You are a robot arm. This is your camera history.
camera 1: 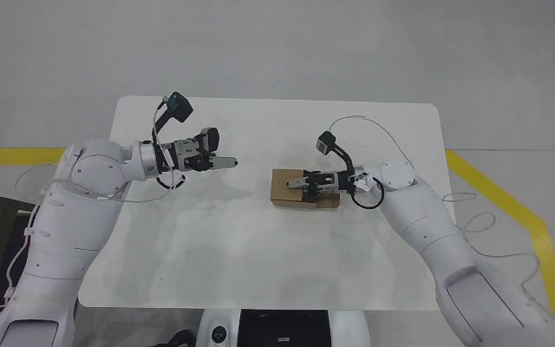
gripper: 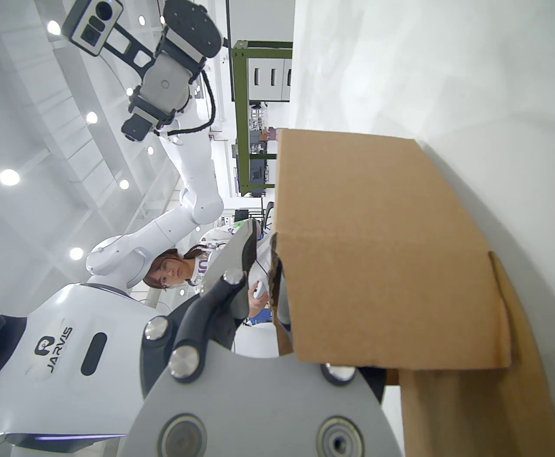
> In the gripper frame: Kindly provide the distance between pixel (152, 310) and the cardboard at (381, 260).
52.5 centimetres
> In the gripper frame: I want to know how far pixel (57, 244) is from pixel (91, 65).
339.1 centimetres
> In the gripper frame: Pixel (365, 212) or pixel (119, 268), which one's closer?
pixel (365, 212)
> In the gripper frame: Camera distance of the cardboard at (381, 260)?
6.9 centimetres
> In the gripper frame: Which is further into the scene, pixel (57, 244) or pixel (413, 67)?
pixel (57, 244)
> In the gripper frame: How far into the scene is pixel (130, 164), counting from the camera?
470.5 centimetres
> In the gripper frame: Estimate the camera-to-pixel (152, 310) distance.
44.2 centimetres
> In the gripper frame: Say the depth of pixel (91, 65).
352.4 centimetres
